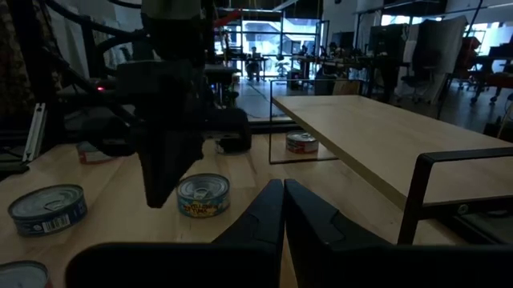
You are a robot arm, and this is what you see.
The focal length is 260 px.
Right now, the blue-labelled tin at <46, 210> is 15.1 inches from the gripper tips.
